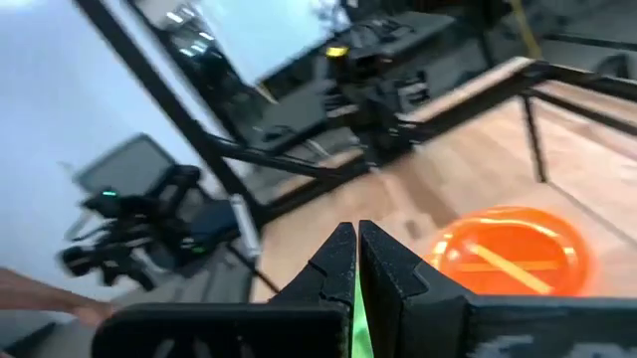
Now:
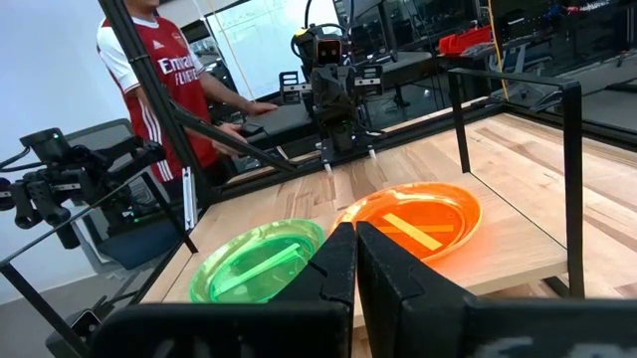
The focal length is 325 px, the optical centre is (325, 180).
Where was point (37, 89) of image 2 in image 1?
[51, 119]
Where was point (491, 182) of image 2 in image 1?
[567, 182]
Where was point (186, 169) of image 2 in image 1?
[235, 196]
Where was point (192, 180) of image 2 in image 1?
[243, 204]
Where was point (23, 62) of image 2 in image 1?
[30, 94]
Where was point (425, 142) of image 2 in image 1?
[471, 127]
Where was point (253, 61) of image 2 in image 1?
[247, 39]
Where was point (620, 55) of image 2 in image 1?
out of view
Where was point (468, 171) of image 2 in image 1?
[544, 181]
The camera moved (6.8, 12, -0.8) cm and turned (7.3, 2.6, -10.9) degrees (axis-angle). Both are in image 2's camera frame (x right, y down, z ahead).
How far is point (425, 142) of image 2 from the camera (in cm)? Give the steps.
In image 1: (471, 127)
Lens distortion: small
With the camera's turn undone = (471, 127) rotated by (-7.3, -2.6, 10.9) degrees = (456, 196)
Shift in y = 196 - 142 = 54 px
Pixels from centre = 196 - 180 = 16 px
Depth = (focal length · move down - pixels from centre · move ahead) / shift = (325 · 12 - 16 · (-0.8)) / 54 = (3900 - (-12.8)) / 54 = 3912.8 / 54 = 72.5 cm
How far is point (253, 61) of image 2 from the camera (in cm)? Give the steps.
In image 1: (247, 39)
Lens distortion: small
With the camera's turn undone = (247, 39) rotated by (-7.3, -2.6, 10.9) degrees = (259, 72)
Shift in y = 72 - 61 = 11 px
Pixels from centre = 72 - 180 = -108 px
Depth = (focal length · move down - pixels from centre · move ahead) / shift = (325 · 12 - (-108) · (-0.8)) / 11 = (3900 - 86.4) / 11 = 3813.6 / 11 = 346.7 cm
